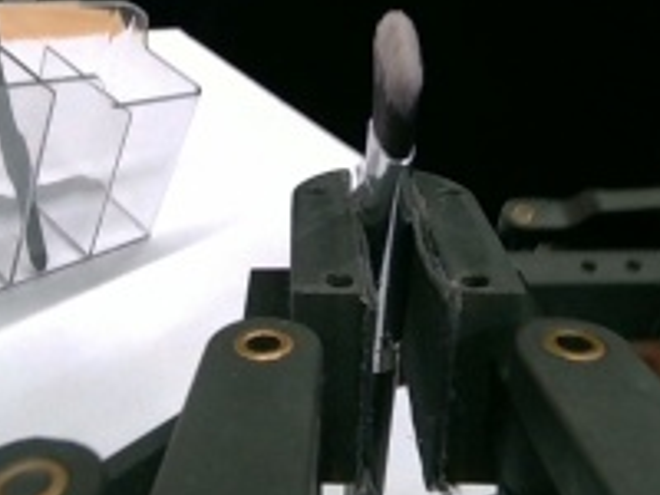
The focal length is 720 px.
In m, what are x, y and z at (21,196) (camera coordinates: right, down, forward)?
(-0.117, -0.019, 0.267)

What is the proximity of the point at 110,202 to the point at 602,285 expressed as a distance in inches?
8.66

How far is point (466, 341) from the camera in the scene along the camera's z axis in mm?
80

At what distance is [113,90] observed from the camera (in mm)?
338

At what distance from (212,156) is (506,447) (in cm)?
38.7

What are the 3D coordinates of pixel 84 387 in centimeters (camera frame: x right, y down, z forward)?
(-9.3, 5.3, 27.3)

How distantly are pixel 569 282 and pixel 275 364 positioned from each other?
4.25 inches

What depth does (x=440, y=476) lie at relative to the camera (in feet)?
0.288

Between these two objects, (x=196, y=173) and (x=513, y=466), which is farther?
(x=196, y=173)

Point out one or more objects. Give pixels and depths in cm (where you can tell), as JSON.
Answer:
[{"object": "clear plastic organizer", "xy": [14, 150]}, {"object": "thin black makeup brush", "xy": [397, 80], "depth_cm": 8.6}]

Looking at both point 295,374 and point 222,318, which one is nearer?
point 295,374

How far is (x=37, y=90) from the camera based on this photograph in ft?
0.785

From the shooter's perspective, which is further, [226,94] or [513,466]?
[226,94]

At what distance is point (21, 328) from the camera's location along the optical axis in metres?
0.283

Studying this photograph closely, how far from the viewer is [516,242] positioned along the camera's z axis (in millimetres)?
179

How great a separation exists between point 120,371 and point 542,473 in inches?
9.41

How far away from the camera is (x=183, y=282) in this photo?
1.121 feet

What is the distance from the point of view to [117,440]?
10.27 inches
